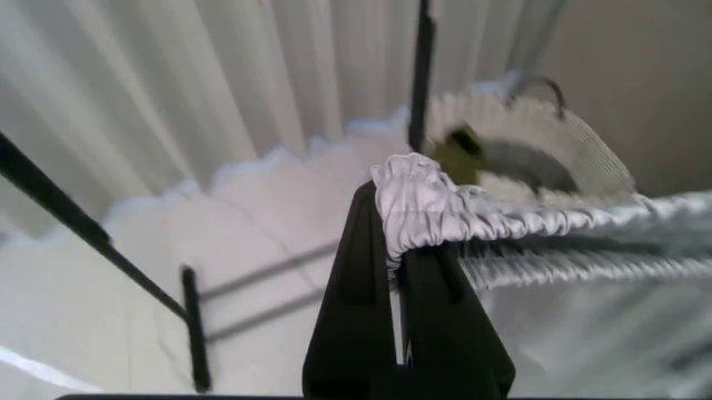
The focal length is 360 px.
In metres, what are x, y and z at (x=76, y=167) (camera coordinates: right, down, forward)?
(-0.945, -0.120, 1.204)

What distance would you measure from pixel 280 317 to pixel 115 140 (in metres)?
0.795

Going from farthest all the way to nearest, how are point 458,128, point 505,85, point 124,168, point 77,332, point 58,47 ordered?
point 505,85, point 124,168, point 77,332, point 58,47, point 458,128

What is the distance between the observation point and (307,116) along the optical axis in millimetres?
1397

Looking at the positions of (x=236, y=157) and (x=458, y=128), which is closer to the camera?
(x=458, y=128)

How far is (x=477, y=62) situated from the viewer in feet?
5.116

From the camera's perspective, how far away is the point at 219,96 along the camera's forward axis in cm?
122.3

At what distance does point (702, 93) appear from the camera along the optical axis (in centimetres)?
105.4

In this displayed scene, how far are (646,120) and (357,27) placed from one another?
3.389ft

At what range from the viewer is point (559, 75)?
145.0 centimetres

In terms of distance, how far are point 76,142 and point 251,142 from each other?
0.563 meters

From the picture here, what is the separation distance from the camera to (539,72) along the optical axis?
5.055 feet

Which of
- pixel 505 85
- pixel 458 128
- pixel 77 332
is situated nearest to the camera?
pixel 458 128

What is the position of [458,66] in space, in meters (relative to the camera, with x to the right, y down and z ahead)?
(0.440, -0.579, 1.521)

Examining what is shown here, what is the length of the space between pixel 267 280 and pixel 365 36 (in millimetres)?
916

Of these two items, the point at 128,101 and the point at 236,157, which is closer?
the point at 128,101

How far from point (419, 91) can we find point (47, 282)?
133.5 cm

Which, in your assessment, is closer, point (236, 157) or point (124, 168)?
point (124, 168)

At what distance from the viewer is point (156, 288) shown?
0.864 metres

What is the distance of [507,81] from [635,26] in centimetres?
62.4

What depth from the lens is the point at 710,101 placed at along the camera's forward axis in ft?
3.426

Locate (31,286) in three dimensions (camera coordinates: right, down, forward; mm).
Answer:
(-1070, 277, 1175)

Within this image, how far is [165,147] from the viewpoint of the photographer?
126.9 centimetres
